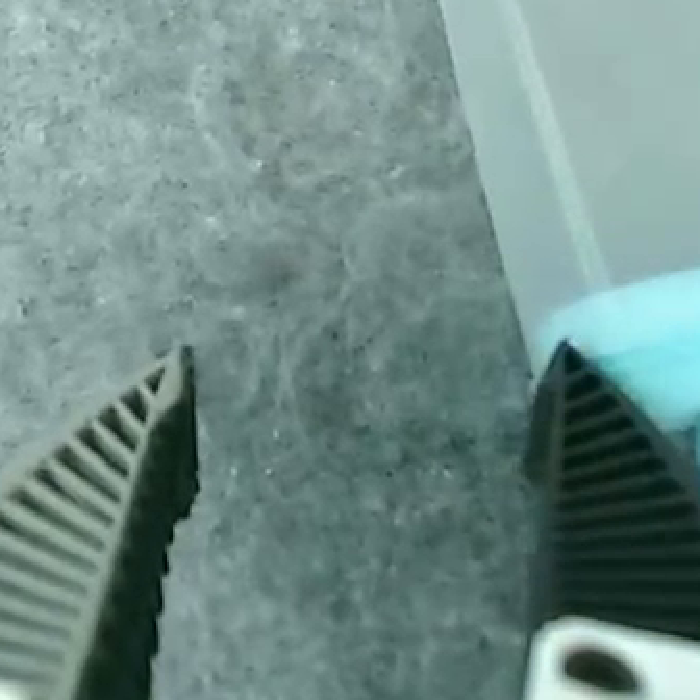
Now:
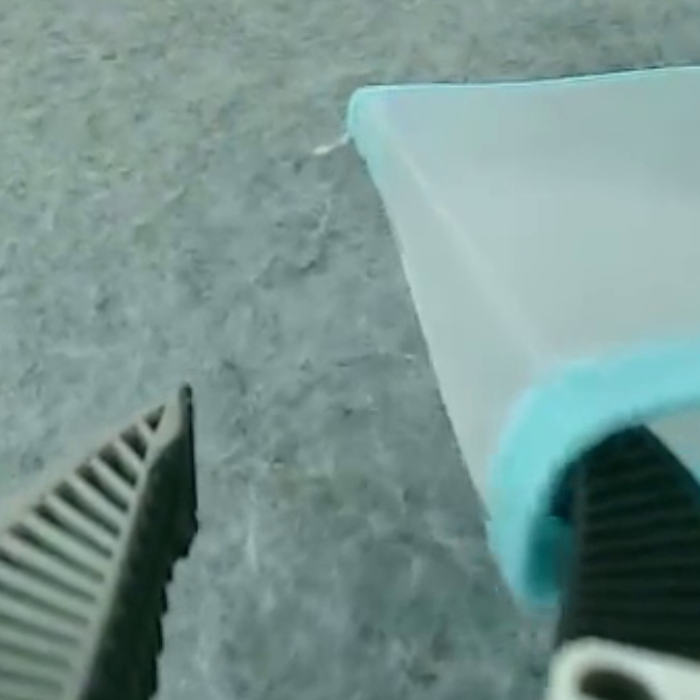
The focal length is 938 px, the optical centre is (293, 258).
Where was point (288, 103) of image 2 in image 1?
out of view
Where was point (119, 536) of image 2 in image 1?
on the gripper
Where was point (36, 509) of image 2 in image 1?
on the gripper
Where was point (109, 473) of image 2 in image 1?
on the gripper
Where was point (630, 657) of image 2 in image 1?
on the gripper
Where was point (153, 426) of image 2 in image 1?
on the gripper
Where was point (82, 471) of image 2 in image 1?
on the gripper
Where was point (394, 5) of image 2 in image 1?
out of view
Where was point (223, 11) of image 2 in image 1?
out of view
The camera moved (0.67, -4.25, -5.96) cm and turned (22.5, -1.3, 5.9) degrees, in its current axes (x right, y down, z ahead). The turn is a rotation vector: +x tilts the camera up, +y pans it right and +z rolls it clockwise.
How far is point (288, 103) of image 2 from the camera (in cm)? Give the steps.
Match in image 1: out of view, so can't triangulate
Depth ≈ 28.9 cm
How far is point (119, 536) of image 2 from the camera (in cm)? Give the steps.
Match in image 1: it moves with the camera, so can't triangulate
Depth ≈ 9.7 cm
